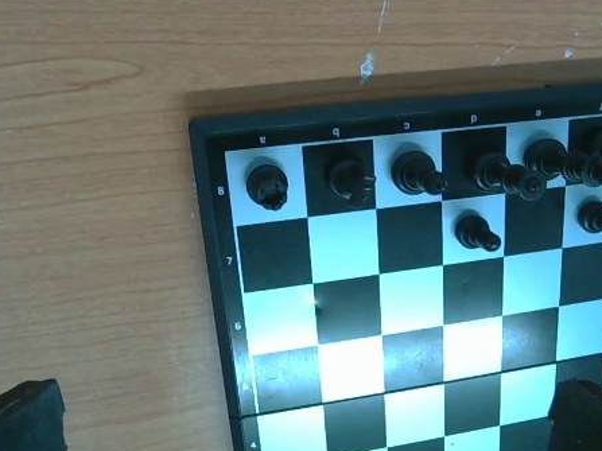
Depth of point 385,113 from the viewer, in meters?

about 0.227 meters

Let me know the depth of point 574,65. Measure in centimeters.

about 25.4 centimeters

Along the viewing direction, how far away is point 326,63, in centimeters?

about 23.5 centimeters

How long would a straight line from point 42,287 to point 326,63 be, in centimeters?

about 16.3 centimeters

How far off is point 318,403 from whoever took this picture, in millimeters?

about 260 millimeters

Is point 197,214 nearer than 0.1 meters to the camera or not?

no

